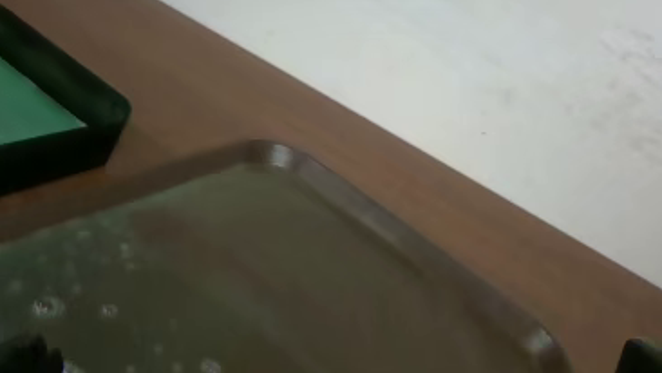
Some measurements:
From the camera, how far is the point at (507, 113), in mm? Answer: About 602 mm.
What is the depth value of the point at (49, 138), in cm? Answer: About 35.3 cm.
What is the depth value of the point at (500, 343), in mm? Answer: About 419 mm.
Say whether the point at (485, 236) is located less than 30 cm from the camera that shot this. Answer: No.
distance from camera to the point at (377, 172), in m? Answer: About 0.566 m.
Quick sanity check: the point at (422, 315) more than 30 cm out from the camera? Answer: Yes.
